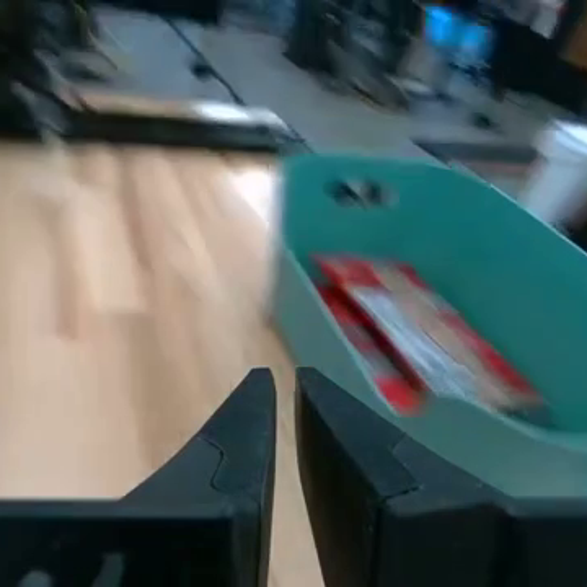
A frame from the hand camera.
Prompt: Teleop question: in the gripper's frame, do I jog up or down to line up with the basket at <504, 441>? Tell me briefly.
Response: The gripper should go down.

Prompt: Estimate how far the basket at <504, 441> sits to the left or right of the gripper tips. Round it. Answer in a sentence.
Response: The TCP must translate sideways to align with the basket at <504, 441>, by 0.10 m to the right.

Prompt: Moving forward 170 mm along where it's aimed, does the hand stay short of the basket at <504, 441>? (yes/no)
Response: no

